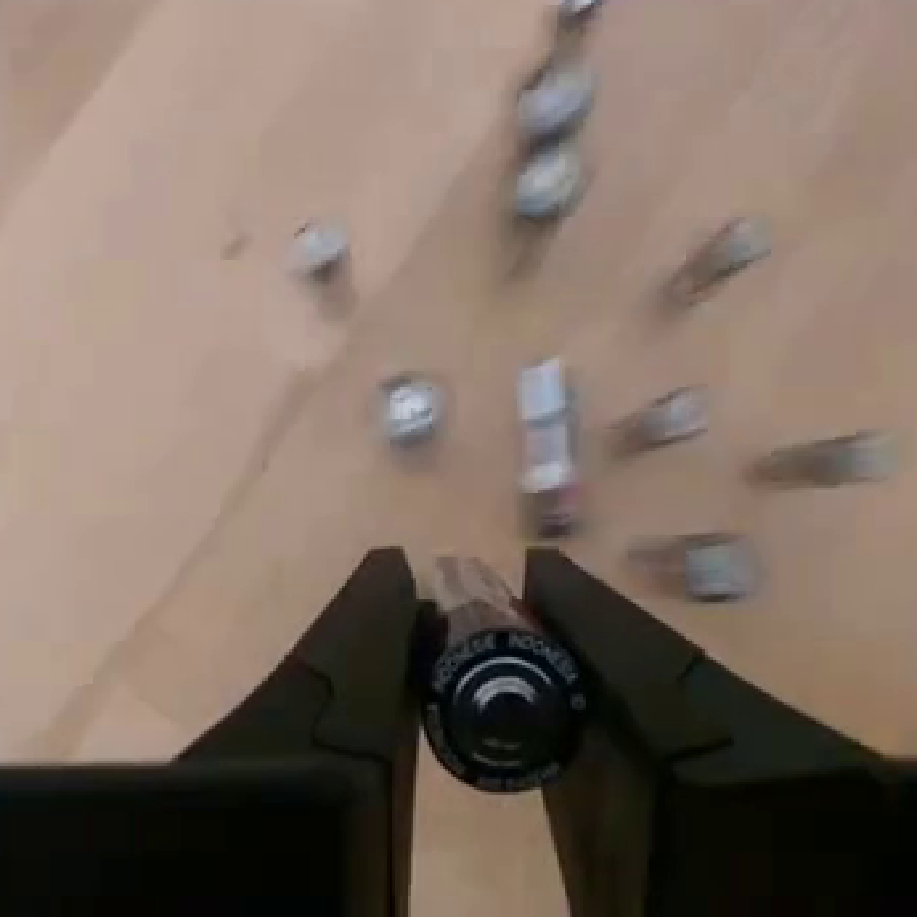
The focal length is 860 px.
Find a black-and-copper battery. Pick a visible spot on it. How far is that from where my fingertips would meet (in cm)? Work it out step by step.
Where the fingertips would meet: pixel (476, 599), depth ≈ 11.0 cm
Black-and-copper battery: pixel (504, 690), depth ≈ 7.5 cm
Ahead = object depth − fingertip depth = 7.5 − 11.0 = -3.5 cm
Right of the fingertips ≈ -0.1 cm
Down from the fingertips ≈ 0.2 cm
Total distance = √(ahead² + right² + down²) = √((-3.5)² + (-0.1)² + 0.2²) = 3.5 cm
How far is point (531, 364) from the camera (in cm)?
21.5
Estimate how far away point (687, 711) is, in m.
0.066
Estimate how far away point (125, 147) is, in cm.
22.0
